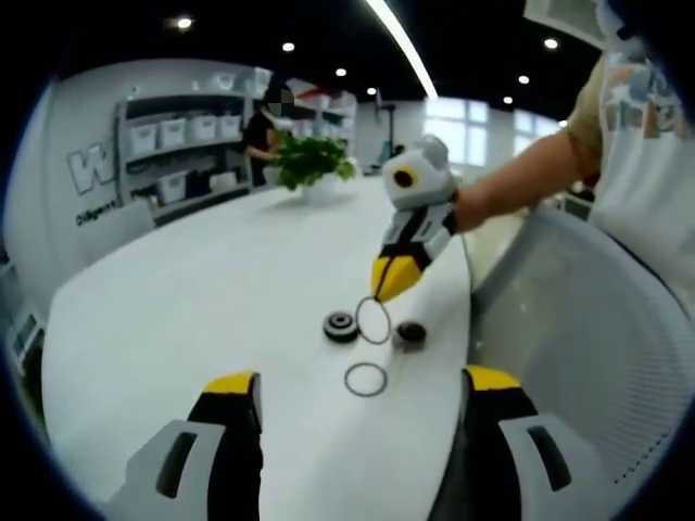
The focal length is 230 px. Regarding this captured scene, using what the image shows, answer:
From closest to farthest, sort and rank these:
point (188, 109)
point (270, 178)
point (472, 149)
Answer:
point (270, 178) < point (188, 109) < point (472, 149)

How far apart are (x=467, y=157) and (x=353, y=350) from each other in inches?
197.78

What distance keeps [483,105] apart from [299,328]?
5.438m

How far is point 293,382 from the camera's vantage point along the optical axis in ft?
0.709

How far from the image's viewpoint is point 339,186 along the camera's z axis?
135.4cm

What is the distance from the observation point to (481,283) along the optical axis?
357 mm

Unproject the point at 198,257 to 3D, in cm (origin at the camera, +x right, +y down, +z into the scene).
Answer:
(-40.1, -2.3, 48.6)

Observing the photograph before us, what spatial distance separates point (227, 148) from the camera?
2243 mm

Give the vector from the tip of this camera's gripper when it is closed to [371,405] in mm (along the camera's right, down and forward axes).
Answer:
(11, 75, 79)

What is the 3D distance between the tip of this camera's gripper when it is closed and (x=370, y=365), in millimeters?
135

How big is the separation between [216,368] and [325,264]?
0.283 m

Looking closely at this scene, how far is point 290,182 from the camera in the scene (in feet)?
2.804

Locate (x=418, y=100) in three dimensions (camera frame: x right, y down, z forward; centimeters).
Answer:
(134.9, -362.4, 395.3)

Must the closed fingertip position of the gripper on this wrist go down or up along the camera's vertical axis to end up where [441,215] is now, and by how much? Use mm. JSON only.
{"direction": "up", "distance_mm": 113}

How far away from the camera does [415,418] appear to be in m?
0.179

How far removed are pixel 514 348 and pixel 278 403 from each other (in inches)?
10.67

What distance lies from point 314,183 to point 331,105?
3.454 meters

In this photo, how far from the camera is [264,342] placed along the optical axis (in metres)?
0.265

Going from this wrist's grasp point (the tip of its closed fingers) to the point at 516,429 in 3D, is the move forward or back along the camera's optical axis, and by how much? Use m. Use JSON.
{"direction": "back", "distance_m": 0.066}

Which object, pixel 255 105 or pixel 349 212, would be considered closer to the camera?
pixel 349 212

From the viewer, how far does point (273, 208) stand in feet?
2.921

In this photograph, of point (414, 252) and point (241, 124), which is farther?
point (241, 124)

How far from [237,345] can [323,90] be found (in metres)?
4.165

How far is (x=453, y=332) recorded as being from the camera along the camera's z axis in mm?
279

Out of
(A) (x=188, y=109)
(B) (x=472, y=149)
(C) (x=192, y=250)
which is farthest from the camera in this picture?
(B) (x=472, y=149)

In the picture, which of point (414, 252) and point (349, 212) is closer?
point (414, 252)

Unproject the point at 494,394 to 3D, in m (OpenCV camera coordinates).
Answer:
(0.058, 0.054, 0.074)
